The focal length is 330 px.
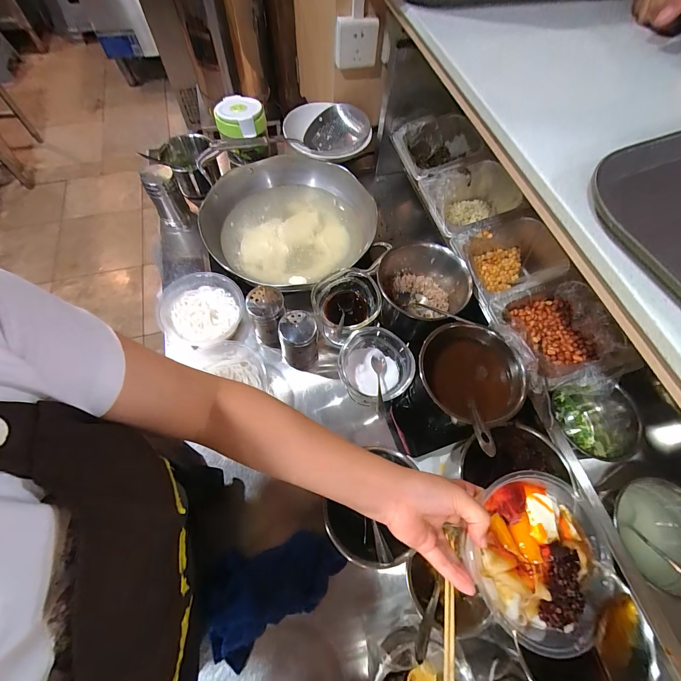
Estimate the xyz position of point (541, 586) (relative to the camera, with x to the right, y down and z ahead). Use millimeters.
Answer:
(185, 224, 305)

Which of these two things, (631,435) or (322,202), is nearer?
(631,435)

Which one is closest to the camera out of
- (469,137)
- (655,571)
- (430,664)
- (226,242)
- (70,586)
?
(70,586)

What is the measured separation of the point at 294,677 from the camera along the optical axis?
0.440m

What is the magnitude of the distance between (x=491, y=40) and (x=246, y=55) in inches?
55.82

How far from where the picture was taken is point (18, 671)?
0.521ft

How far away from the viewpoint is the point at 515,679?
0.438 metres

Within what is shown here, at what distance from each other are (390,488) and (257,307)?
34.9cm

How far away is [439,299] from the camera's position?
2.124ft

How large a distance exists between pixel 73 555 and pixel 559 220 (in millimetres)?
412

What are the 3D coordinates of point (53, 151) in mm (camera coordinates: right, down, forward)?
(-1676, -1111, 1943)

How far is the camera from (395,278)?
650 mm

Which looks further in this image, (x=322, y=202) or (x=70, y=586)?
(x=322, y=202)

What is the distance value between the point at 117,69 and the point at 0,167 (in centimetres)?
93.3

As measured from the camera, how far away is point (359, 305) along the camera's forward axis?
0.587 meters

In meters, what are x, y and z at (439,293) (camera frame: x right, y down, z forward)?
(0.197, -0.094, 0.648)

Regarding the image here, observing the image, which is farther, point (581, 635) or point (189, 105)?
point (189, 105)

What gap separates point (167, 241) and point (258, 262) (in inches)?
8.98

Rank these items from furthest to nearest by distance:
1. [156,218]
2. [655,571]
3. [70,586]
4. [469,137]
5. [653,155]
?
[156,218], [469,137], [655,571], [653,155], [70,586]

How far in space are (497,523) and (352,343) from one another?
0.315m

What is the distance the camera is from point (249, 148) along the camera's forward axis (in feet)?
2.465

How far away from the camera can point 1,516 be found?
16.5 cm

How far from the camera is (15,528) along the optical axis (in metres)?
0.168
